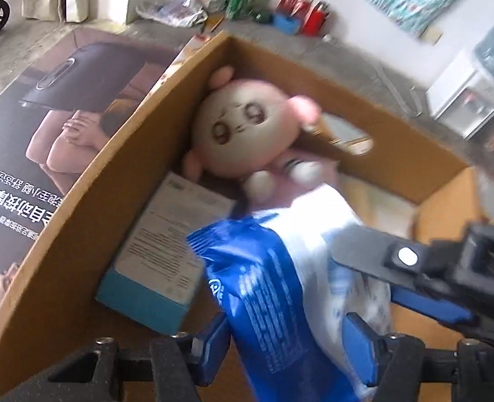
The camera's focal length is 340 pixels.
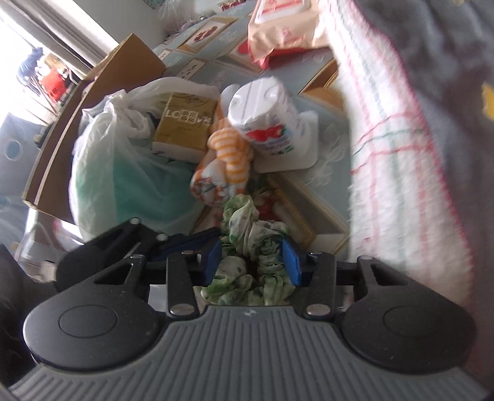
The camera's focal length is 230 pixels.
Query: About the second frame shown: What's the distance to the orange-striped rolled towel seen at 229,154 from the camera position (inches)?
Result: 7.5 inches
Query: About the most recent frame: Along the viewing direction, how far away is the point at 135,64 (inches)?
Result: 15.0 inches
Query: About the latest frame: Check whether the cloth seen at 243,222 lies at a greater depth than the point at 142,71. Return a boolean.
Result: False
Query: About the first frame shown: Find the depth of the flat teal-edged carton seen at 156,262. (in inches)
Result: 10.3 inches
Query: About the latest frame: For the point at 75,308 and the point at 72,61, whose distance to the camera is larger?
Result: The point at 72,61
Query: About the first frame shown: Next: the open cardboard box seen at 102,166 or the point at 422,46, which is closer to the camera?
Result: The open cardboard box seen at 102,166
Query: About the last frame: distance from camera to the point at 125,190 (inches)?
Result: 7.9 inches
